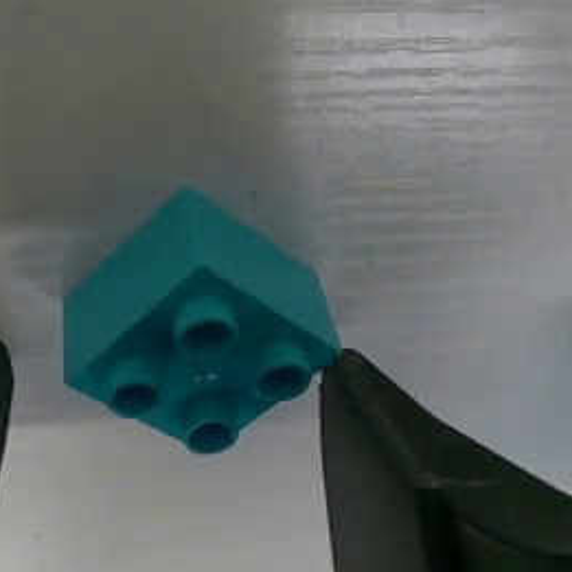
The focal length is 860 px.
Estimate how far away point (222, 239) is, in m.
0.129
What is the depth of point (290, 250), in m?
0.143
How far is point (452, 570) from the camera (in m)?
0.066
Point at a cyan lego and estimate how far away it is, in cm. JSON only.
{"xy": [198, 327], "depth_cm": 12.6}
